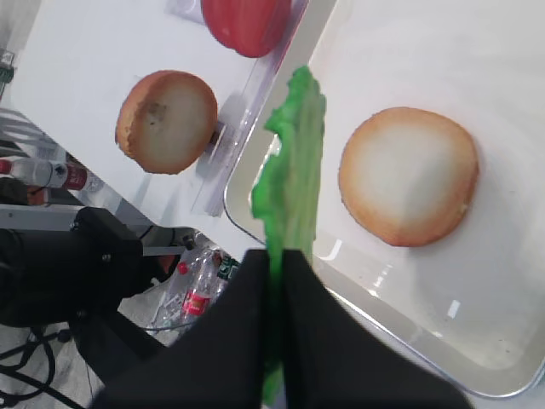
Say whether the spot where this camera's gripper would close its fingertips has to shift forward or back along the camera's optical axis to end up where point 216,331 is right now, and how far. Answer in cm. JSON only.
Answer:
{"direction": "back", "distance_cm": 4.6}

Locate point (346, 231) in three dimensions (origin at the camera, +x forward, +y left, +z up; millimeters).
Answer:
(328, -56, -31)

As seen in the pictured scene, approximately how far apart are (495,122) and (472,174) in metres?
0.04

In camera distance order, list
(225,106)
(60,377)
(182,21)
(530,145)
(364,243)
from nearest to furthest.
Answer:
(530,145) → (364,243) → (225,106) → (182,21) → (60,377)

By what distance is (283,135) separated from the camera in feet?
0.39

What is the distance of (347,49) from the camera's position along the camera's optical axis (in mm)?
346

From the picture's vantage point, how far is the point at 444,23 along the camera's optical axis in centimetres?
30.6

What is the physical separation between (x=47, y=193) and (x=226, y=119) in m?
1.11

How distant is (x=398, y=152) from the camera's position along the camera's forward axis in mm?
295

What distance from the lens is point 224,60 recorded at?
41.7 cm

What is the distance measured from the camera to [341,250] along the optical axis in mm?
329

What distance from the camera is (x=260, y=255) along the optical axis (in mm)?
114

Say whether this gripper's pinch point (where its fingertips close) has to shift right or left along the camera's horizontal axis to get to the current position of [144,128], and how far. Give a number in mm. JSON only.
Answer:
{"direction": "left", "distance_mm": 106}

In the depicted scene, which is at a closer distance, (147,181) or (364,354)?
(364,354)

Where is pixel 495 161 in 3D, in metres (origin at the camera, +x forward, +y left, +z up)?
(0.279, -0.147, 0.020)

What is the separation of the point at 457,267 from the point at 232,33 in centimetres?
24.1

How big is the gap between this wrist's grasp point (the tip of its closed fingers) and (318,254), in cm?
22.1

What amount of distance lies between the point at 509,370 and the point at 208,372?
26.2 cm

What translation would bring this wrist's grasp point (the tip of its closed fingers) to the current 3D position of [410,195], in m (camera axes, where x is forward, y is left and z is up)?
(0.166, -0.094, 0.022)

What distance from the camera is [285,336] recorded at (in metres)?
0.10

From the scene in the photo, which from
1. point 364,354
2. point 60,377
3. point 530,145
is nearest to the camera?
point 364,354

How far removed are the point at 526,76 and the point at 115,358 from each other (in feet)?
1.52

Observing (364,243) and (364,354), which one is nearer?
(364,354)

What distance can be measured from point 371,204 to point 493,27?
0.483 feet

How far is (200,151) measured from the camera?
398 millimetres

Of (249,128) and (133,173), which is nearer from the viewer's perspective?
(249,128)

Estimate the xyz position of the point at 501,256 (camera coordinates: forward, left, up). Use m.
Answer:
(0.270, -0.146, -0.042)
